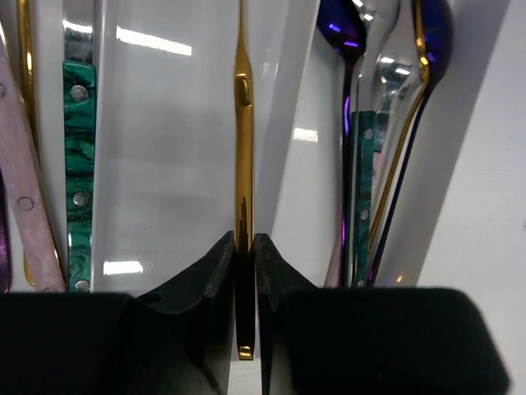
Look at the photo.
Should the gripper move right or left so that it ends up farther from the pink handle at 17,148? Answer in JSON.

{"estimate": "right"}

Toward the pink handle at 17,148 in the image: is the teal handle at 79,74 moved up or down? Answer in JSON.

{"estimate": "down"}

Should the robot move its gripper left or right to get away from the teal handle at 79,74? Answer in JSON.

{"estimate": "right"}

